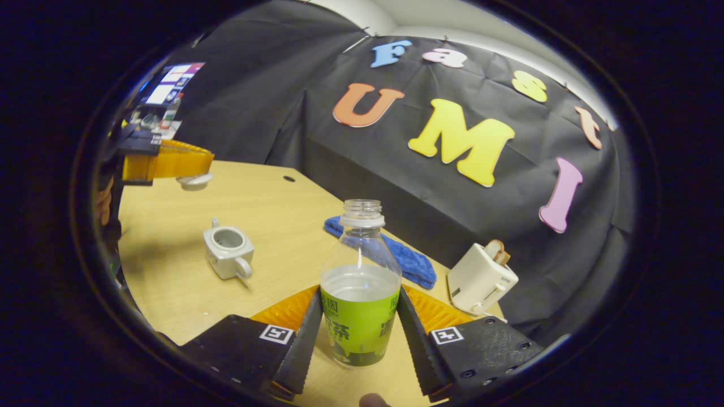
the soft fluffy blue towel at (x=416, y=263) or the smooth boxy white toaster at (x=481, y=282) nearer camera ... The smooth boxy white toaster
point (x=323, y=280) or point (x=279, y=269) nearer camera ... Point (x=323, y=280)
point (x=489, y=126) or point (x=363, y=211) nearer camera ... Point (x=363, y=211)
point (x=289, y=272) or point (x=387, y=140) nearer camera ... Point (x=289, y=272)
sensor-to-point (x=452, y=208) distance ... 58.0 cm
